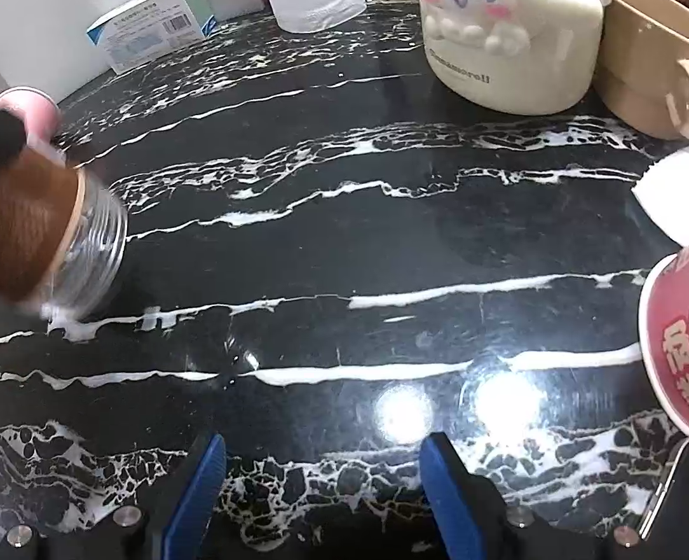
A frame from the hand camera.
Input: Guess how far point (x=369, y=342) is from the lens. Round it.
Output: 15cm.
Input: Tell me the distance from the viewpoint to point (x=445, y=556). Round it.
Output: 11cm.
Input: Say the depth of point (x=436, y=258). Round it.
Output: 16cm.
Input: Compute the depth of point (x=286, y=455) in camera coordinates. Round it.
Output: 14cm.
